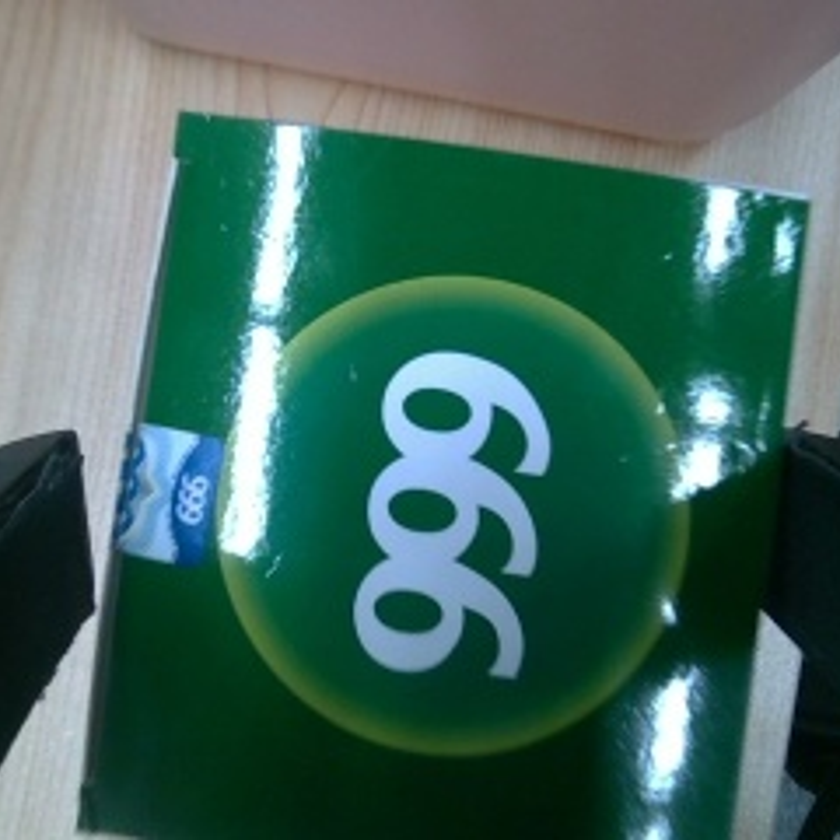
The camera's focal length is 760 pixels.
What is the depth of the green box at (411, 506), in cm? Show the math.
Real span ≈ 6.9 cm
Edge pixels: (128, 468), (763, 554)
Span in the image = sqrt((763 - 128)^2 + (554 - 468)^2) = 641 px
Depth = focal length * real span / span in the image = 760 * 6.9 / 641 = 8.2 cm
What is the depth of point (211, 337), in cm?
8.6
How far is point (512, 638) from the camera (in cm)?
8.6
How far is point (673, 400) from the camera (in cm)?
8.7
